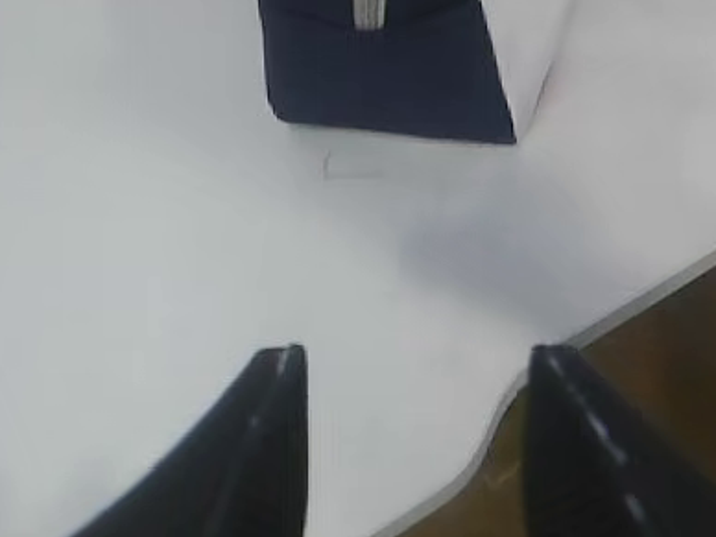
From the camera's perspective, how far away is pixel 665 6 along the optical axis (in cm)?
50.8

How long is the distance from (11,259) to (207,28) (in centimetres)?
18.5

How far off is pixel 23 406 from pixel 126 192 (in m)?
0.124

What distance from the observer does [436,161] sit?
1.550 ft

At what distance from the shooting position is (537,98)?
0.458 m

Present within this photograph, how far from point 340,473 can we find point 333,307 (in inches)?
3.14

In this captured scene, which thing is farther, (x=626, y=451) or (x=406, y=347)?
(x=406, y=347)

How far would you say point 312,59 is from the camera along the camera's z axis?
43.5cm

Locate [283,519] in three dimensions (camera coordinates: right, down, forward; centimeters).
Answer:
(-0.8, 2.8, 10.5)

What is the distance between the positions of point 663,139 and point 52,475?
12.98 inches

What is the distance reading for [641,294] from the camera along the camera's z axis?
411mm

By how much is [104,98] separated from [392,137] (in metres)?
0.181

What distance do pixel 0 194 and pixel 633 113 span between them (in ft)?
1.141

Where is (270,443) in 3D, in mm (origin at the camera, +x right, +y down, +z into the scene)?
(-9, 18, 96)

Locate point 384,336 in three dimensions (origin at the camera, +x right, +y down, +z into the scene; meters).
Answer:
(0.012, 0.031, 0.422)

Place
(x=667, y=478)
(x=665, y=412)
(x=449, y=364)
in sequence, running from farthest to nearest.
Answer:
(x=665, y=412)
(x=449, y=364)
(x=667, y=478)

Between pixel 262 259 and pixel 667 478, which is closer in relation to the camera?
pixel 667 478

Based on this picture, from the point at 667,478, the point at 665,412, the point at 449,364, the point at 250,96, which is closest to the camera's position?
the point at 667,478

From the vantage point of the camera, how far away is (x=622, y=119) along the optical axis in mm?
467

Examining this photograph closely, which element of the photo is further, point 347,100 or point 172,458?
point 347,100

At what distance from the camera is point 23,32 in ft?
1.941

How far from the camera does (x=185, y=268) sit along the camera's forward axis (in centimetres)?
46.3

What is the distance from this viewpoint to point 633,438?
9.3cm
